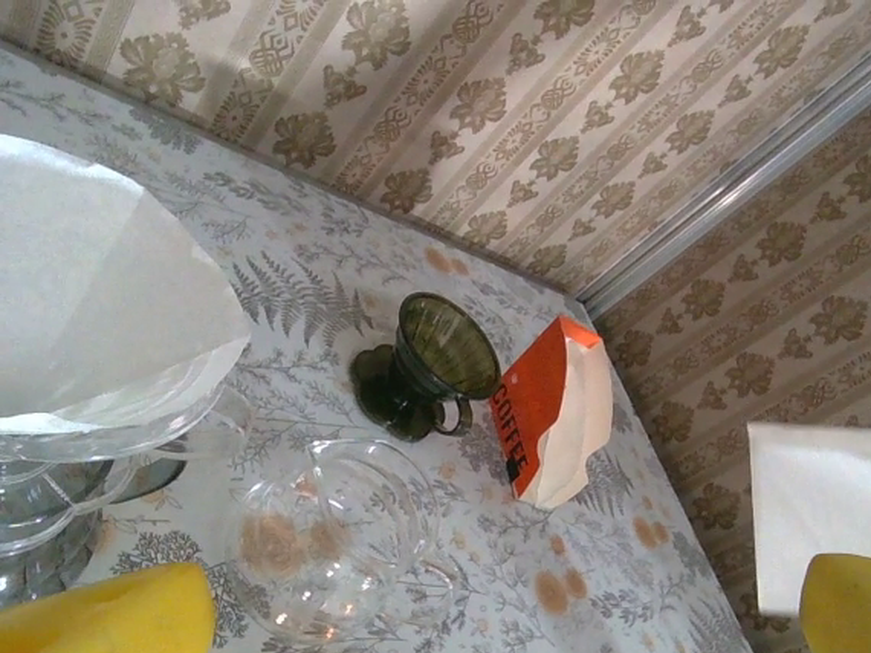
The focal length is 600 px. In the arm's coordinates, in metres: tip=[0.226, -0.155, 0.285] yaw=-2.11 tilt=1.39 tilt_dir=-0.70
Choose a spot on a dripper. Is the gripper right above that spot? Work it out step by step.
Dripper: at (69, 459)
Going straight down, the gripper lands: below the image
Offset right in the image ≈ -0.063 m
Offset up in the image ≈ 0.055 m
Image right, in the arm's axes = (cos(yaw), sin(yaw)) = (cos(-2.11), sin(-2.11)) = (-0.513, -0.858)
Image up, in the arm's axes = (-sin(yaw), cos(yaw)) = (0.858, -0.513)
Move = offset right * image right + offset up * image up = -0.063 * (-0.513, -0.858) + 0.055 * (0.858, -0.513) = (0.080, 0.026) m
Target = tip + move = (0.226, -0.155) + (0.080, 0.026) = (0.306, -0.129) m
Length of the move = sqrt(0.080^2 + 0.026^2) = 0.084 m
Lined up (within 0.02 m)? 0.084 >= 0.02, so no
